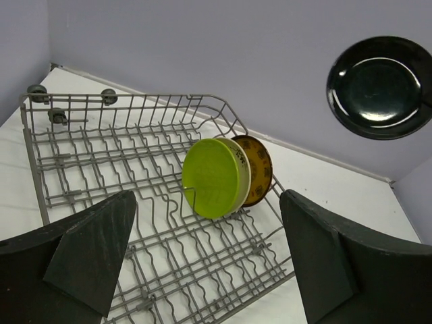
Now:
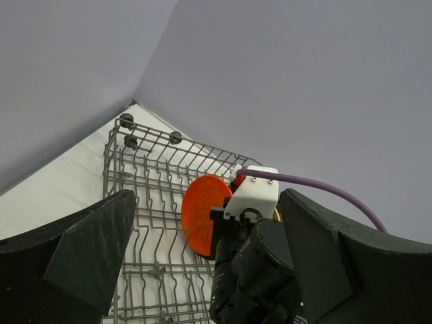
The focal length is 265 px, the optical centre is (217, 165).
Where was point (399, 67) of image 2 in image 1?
out of view
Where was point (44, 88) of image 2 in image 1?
out of view
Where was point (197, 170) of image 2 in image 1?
[150, 125]
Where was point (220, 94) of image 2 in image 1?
[148, 27]
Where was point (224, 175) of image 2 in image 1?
[183, 120]
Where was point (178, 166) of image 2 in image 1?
[126, 127]
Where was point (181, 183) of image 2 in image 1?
[135, 145]
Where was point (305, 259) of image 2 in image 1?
on the gripper
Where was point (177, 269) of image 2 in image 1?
[151, 241]
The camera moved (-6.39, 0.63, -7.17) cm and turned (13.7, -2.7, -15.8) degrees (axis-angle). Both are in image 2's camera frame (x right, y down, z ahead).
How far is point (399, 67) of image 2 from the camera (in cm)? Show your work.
In image 1: out of view, so can't triangulate
Depth by eye ≈ 60.2 cm
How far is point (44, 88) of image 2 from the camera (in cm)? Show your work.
In image 1: out of view, so can't triangulate
Depth by eye ≈ 38.0 cm
